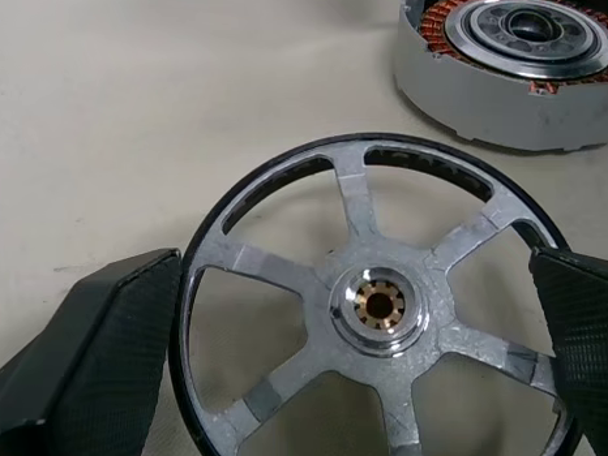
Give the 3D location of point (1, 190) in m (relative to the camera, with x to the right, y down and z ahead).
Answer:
(-0.090, -0.011, 0.155)

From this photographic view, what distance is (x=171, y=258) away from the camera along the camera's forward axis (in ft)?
0.31

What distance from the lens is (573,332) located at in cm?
8.5

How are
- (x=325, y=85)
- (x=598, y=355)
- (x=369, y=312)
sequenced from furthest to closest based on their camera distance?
(x=325, y=85) → (x=369, y=312) → (x=598, y=355)

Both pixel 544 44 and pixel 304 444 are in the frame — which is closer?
pixel 304 444

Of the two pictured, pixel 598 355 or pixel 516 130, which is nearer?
pixel 598 355

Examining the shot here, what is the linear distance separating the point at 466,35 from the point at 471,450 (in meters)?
0.13

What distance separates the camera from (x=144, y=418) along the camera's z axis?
0.266ft

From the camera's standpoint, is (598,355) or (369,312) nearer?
(598,355)

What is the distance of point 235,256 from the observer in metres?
0.11

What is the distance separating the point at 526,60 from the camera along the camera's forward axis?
16.2 cm

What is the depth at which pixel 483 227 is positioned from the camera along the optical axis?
4.29 inches

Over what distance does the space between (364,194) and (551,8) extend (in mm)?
128

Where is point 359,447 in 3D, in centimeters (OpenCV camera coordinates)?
(1.1, 4.5, 10.6)

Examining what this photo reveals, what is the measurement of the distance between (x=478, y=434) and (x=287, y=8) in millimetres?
186

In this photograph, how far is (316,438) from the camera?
10.7 cm

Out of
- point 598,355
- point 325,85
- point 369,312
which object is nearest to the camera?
point 598,355

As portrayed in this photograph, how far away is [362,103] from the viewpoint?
7.22 inches

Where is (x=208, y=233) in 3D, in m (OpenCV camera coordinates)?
(-0.020, 0.001, 0.108)

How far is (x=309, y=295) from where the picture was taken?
102 mm

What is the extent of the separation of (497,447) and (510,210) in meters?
0.05

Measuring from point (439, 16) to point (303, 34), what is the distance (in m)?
0.06

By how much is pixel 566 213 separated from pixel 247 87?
4.51 inches
